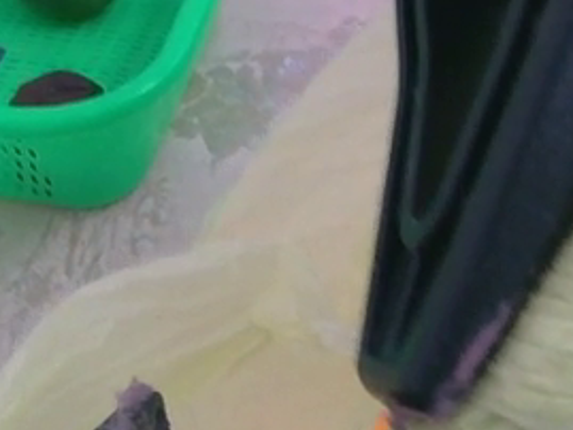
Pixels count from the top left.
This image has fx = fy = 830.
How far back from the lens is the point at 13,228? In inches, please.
17.3

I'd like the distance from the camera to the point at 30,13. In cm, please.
55.1

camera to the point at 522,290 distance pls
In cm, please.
6.3

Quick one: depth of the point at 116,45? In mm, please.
530

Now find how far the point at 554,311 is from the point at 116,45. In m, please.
0.497

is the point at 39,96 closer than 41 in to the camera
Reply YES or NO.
YES

